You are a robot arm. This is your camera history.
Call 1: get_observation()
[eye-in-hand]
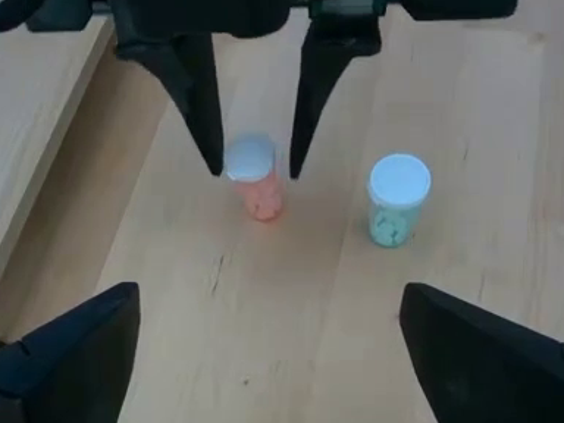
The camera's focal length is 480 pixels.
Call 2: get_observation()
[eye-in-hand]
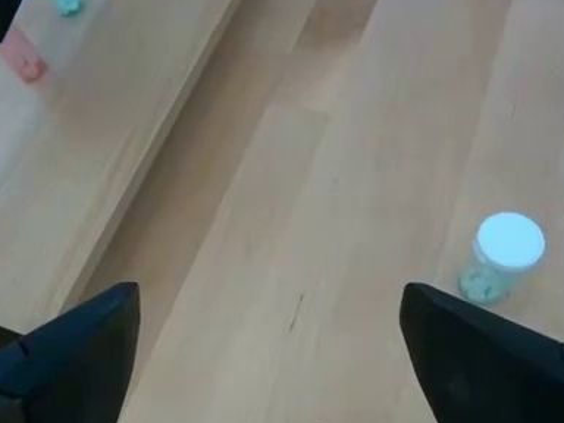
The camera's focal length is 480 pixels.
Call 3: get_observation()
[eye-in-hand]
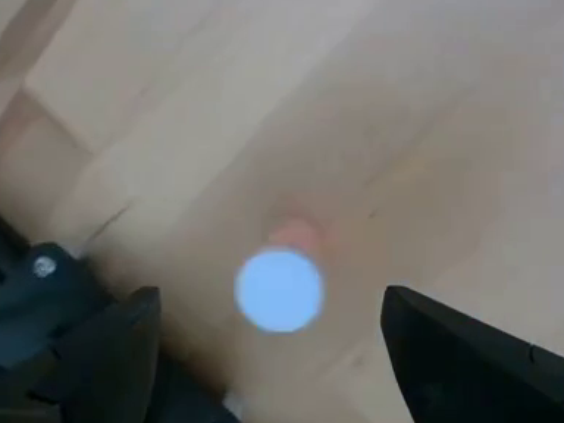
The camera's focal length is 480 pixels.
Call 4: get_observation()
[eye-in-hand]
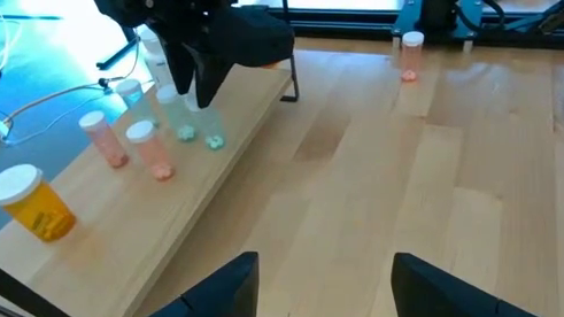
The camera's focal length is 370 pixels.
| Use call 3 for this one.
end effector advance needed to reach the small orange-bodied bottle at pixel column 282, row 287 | 1.4 inches |
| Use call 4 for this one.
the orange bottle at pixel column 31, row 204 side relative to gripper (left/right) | left |
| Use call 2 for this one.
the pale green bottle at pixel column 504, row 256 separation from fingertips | 5.7 inches |
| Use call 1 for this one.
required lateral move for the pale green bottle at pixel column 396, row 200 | right |
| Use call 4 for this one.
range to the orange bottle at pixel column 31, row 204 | 13.2 inches |
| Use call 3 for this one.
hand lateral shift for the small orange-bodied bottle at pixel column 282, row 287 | right: 0.3 inches |
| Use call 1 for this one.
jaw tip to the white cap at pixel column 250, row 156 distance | 5.5 inches |
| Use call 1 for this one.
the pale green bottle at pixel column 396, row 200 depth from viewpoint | 8.4 inches |
